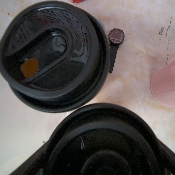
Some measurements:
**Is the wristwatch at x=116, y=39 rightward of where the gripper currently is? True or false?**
true

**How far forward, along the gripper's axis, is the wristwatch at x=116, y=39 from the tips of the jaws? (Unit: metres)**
0.225 metres

